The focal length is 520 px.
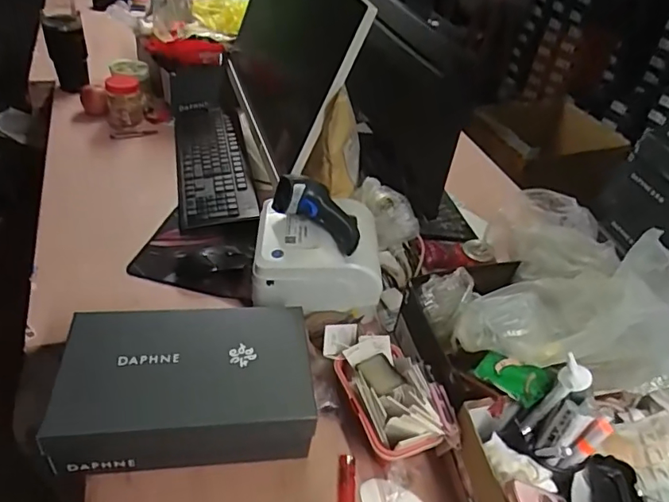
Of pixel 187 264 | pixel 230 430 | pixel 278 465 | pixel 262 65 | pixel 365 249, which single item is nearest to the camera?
pixel 230 430

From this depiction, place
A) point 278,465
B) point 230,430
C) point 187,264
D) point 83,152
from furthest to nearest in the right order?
point 83,152 → point 187,264 → point 278,465 → point 230,430

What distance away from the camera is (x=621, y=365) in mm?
622

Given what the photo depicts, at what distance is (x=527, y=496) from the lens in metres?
0.53

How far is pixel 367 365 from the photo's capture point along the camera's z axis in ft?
2.28

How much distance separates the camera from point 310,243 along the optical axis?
780 mm

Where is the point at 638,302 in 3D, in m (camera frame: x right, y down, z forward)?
(0.341, 0.057, 0.582)

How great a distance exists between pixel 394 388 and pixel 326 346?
0.11 metres

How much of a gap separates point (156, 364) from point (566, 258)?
0.59 metres

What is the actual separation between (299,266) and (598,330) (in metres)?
0.39

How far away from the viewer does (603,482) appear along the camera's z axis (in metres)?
0.62

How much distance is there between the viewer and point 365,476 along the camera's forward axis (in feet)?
2.12

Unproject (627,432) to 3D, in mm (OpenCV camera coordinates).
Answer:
(377, 234, 669)

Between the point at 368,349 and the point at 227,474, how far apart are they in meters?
0.24

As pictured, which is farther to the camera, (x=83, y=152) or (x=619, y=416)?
(x=83, y=152)

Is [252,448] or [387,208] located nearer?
[252,448]

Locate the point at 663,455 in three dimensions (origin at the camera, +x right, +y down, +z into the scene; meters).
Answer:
(0.399, 0.248, 0.629)

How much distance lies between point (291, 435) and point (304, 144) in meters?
0.44

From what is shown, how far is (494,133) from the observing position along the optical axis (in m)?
1.83

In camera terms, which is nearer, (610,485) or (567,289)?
(610,485)

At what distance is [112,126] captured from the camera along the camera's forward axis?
3.797 feet

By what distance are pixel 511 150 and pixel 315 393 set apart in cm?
138.9

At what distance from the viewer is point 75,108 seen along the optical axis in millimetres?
1181
